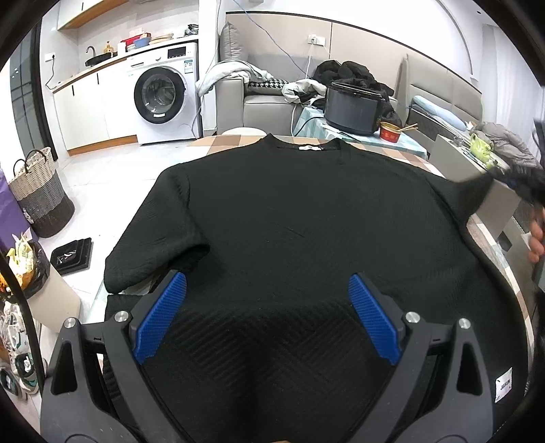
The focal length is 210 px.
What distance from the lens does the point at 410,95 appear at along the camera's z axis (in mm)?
1780

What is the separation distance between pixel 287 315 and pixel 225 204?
0.165 meters

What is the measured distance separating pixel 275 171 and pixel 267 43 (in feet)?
6.926

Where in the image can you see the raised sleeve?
(477, 198)

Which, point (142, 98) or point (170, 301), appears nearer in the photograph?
point (170, 301)

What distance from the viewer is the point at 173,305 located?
0.312 feet

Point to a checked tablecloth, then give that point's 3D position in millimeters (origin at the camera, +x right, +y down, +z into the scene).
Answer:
(238, 140), at (-68, -179, 483)

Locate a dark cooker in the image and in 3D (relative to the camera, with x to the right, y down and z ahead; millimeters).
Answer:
(351,109), at (414, -510, 874)

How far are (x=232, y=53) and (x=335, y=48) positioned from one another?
1.105 m

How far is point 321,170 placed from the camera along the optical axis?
1.179 ft

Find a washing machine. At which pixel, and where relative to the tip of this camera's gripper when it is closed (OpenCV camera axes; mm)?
[164, 99], offset (-919, -1058, 1372)

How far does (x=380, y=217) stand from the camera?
26.6cm

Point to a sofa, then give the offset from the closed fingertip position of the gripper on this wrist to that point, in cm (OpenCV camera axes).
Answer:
(259, 102), offset (-5.9, -90.7, 135.1)

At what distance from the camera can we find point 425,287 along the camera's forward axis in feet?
0.576

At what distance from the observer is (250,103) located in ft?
4.834

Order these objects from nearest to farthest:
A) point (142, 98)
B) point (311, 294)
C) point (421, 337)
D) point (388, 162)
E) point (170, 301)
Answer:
point (421, 337) < point (170, 301) < point (311, 294) < point (388, 162) < point (142, 98)

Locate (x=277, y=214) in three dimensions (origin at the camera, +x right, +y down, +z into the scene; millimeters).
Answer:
(13, 1, 267)

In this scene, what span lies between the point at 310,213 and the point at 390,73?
2.550m

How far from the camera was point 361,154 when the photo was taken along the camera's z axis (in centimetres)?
43.8

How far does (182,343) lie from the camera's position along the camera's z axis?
0.456ft

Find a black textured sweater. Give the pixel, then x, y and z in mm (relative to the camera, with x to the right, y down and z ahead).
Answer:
(293, 239), at (30, 29, 235)

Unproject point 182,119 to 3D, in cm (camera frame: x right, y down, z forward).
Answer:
(-76.3, -84.5, 163.7)

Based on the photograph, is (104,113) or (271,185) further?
(104,113)
